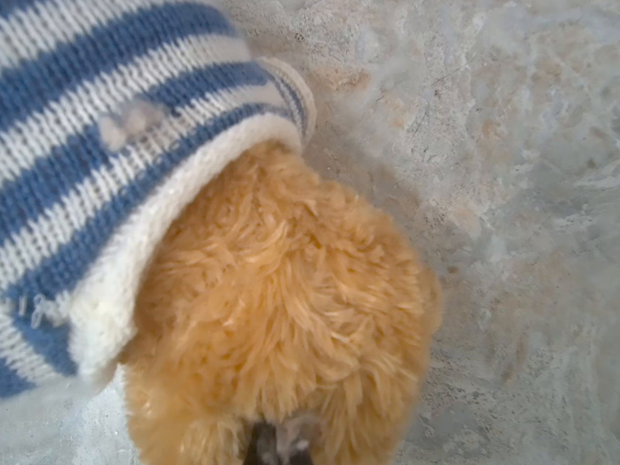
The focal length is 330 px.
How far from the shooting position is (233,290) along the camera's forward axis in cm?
8.3

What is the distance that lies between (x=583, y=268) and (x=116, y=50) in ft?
0.755

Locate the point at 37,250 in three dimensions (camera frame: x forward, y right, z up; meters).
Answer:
(0.063, -0.058, -0.004)

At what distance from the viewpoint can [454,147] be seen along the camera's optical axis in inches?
7.98

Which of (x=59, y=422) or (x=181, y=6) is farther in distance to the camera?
(x=59, y=422)

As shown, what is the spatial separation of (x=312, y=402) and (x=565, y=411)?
0.166 meters

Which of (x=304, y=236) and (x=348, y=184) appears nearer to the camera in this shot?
(x=304, y=236)

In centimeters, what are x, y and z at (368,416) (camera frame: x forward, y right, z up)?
(8.8, 1.5, -4.5)

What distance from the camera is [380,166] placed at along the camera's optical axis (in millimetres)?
199

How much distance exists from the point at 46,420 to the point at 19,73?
191 mm

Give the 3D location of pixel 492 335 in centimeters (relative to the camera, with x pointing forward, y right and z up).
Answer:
(18.6, 9.4, -5.1)

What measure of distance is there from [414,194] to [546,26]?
0.408 ft

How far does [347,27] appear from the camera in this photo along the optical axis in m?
0.214

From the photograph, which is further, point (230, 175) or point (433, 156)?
point (433, 156)

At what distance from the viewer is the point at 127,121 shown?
0.231 feet

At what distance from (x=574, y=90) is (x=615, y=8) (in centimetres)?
5.4

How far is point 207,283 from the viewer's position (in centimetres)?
8.1

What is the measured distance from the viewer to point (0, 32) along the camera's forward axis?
0.198 feet

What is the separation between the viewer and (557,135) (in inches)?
8.11

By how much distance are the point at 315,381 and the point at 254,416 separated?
0.055 ft

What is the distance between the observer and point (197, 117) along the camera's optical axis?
79 millimetres
